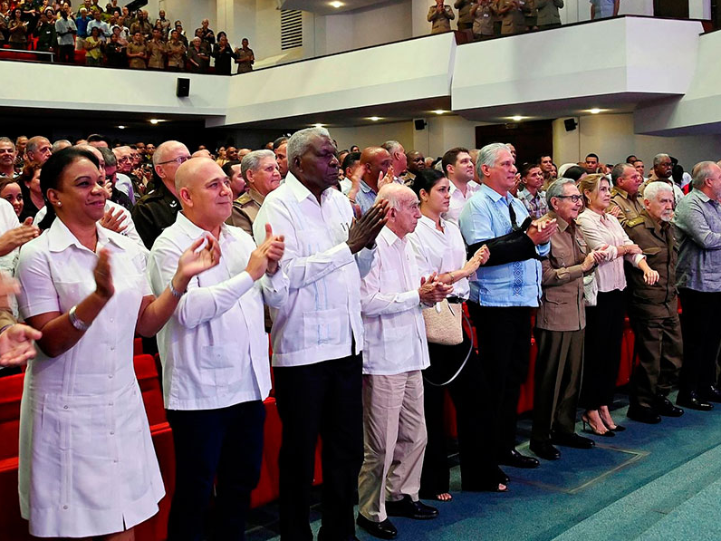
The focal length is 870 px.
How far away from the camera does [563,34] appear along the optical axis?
498 inches

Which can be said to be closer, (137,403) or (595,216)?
(137,403)

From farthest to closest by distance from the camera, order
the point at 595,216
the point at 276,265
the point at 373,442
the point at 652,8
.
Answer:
the point at 652,8 > the point at 595,216 > the point at 373,442 > the point at 276,265

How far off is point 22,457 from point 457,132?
14.9 metres

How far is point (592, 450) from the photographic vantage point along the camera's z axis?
16.0 feet

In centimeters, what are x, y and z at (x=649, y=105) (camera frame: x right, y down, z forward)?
(434, -247, 1327)

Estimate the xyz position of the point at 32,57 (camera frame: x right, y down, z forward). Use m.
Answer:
(-5.63, -3.65, 14.87)

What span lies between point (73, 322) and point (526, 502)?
98.4 inches

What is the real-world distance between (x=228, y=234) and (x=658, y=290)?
135 inches

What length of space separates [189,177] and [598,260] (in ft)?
8.28

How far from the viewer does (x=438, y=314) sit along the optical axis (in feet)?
12.9

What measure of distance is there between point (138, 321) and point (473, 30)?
41.2 feet

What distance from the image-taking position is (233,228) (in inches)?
119

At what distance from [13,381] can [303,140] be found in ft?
4.45

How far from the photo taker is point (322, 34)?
60.0 feet

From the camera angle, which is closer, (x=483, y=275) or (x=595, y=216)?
(x=483, y=275)

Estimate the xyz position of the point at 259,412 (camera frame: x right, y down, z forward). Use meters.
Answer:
(-0.34, 0.48, 2.95)

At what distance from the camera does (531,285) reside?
428cm

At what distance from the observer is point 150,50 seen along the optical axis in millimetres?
16189

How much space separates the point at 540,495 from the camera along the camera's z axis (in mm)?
4140

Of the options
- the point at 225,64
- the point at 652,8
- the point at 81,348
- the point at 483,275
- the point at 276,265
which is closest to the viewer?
the point at 81,348

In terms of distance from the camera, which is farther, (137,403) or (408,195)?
(408,195)

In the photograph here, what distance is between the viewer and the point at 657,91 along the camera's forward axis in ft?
40.4
